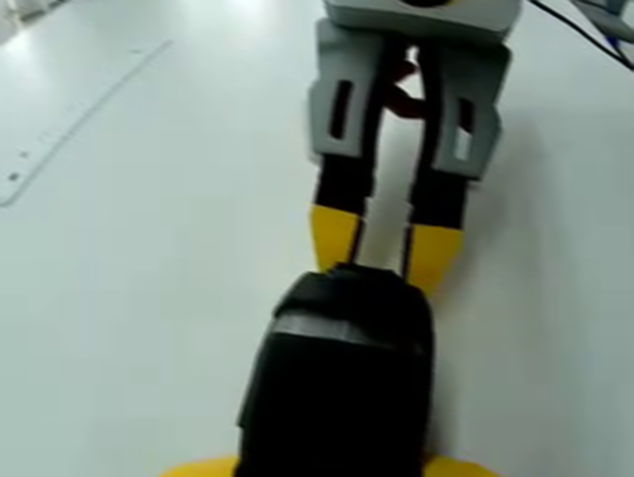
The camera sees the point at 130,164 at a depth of 30cm.
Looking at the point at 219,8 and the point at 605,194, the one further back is the point at 219,8.
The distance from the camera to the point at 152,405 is 17cm.
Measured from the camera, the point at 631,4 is 177cm away.
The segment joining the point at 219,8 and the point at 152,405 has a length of 57cm.
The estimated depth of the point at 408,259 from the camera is 18cm.
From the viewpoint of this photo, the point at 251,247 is 23cm away.
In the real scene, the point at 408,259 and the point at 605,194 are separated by 18cm, point to point.
